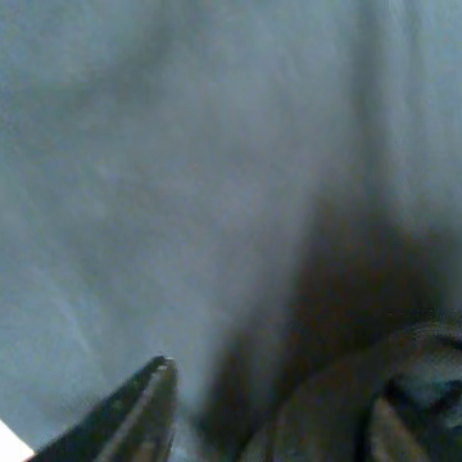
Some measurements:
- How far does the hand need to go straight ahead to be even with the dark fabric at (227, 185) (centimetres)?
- About 7 centimeters
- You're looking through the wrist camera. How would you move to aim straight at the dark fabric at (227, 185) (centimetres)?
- Left: 1 centimeter, up: 2 centimeters
